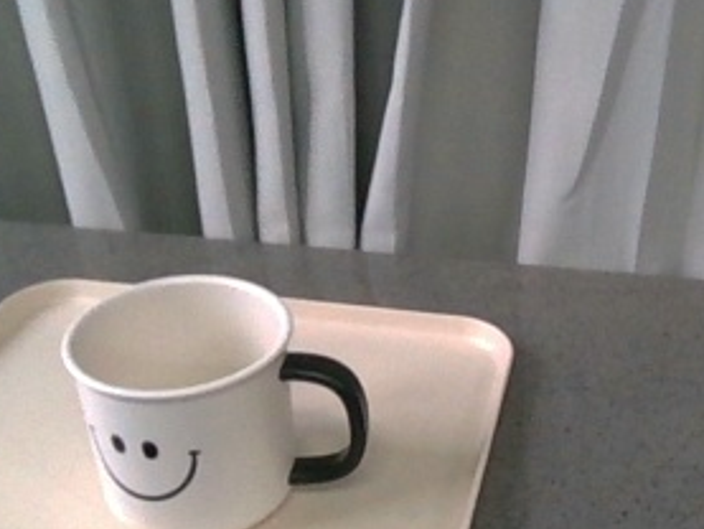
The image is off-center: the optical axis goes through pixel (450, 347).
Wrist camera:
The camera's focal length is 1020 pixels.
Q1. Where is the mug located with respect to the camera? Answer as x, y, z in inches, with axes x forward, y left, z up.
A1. (18.6, 4.9, -0.4)

